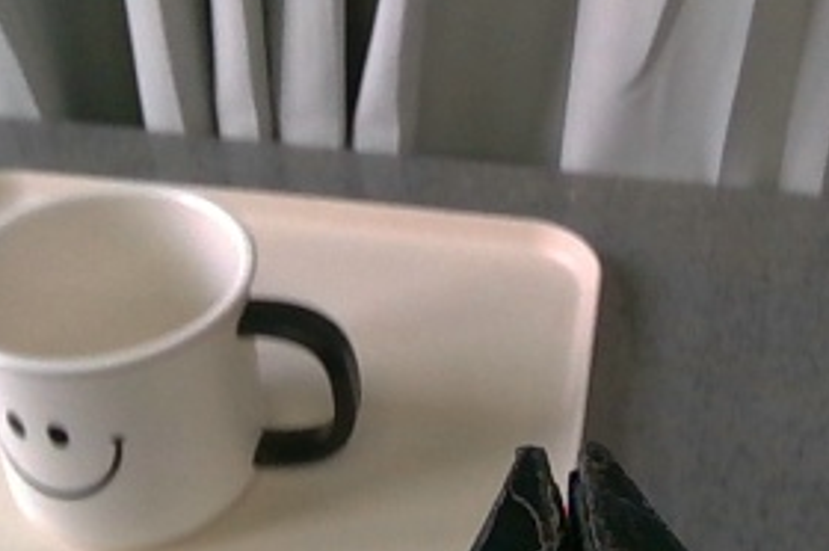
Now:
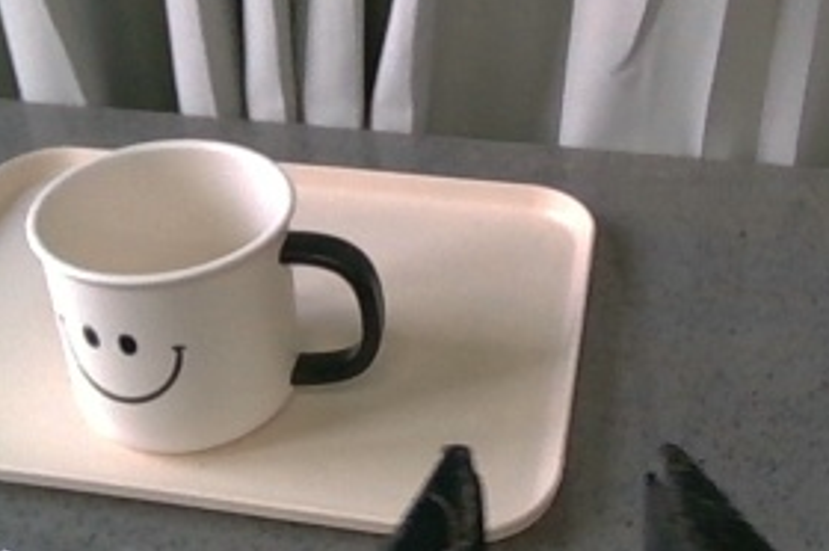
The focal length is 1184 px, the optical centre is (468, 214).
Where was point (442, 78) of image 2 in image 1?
[432, 95]
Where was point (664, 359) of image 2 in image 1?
[679, 431]
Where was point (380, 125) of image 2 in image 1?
[363, 145]
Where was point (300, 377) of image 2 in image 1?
[265, 457]
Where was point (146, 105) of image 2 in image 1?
[108, 118]
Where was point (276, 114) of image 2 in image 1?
[249, 131]
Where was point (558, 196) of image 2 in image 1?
[559, 234]
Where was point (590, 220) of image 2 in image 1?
[595, 263]
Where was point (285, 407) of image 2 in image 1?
[248, 492]
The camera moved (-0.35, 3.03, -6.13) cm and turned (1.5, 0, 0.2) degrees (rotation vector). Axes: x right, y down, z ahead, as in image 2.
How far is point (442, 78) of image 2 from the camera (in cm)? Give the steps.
In image 1: (432, 95)
Lens distortion: small
With the camera's turn undone = (432, 95) rotated by (-1.5, 0, -0.2) degrees = (432, 126)
Shift in y = 126 − 78 = 48 px
Pixels from centre = 126 − 214 = -88 px
Depth = (focal length × move down − pixels from centre × move ahead) ÷ shift = (1184 × 3.03 − (-88) × (-6.13)) ÷ 48 = (3587.52 − 539.44) ÷ 48 = 3048.08 ÷ 48 = 63.5 cm
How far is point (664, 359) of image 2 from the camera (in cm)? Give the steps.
In image 1: (679, 431)
Lens distortion: small
With the camera's turn undone = (679, 431) rotated by (-1.5, 0, -0.2) degrees = (681, 462)
Shift in y = 462 − 359 = 103 px
Pixels from centre = 462 − 214 = 248 px
Depth = (focal length × move down − pixels from centre × move ahead) ÷ shift = (1184 × 3.03 − 248 × (-6.13)) ÷ 103 = (3587.52 − (-1520.24)) ÷ 103 = 5107.76 ÷ 103 = 49.6 cm
